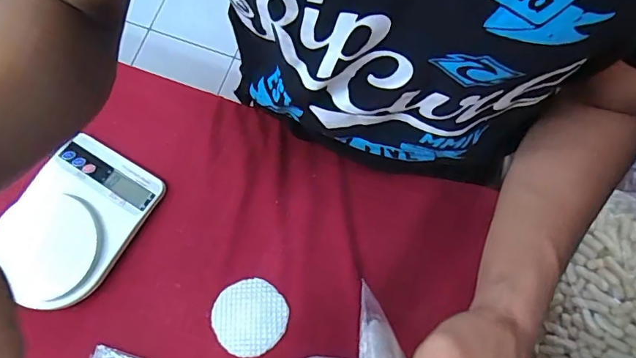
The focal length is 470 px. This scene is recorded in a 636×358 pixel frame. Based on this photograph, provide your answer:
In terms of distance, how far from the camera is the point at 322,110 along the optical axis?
371 mm

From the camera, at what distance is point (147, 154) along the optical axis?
0.555 meters

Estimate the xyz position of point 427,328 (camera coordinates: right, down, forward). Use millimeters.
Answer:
(105, 144, 455)

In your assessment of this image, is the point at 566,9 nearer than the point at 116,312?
Yes

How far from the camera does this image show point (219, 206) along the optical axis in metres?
0.546

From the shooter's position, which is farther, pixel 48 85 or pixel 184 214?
pixel 184 214

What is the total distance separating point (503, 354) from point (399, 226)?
0.287 m

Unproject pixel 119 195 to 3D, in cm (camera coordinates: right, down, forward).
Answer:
(-22.2, 1.8, 53.4)

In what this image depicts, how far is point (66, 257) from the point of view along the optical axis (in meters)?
0.532

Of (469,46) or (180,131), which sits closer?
(469,46)

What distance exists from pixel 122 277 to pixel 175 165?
0.138 metres

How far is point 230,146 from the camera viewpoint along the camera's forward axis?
0.563m

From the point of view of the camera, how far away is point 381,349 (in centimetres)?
28.7

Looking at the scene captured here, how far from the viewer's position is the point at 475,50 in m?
0.252

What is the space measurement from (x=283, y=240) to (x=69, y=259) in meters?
0.239

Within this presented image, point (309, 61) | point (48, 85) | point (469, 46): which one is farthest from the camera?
point (309, 61)

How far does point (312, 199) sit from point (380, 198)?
0.077 meters

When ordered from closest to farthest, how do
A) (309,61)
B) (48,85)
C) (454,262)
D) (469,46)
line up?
(469,46) → (48,85) → (309,61) → (454,262)

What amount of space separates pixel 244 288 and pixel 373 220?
16.1cm

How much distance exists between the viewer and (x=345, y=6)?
25.4cm

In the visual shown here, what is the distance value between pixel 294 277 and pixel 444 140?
0.808 feet

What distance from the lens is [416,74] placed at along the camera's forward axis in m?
0.286

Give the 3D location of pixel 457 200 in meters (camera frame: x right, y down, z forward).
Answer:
(0.148, 0.023, 0.498)
